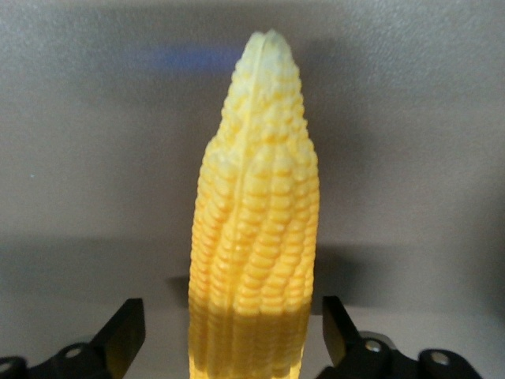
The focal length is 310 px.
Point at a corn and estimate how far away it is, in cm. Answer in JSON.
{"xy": [256, 204], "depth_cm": 9.6}
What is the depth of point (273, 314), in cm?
11.1
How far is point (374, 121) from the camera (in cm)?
11.1
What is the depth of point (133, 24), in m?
0.103
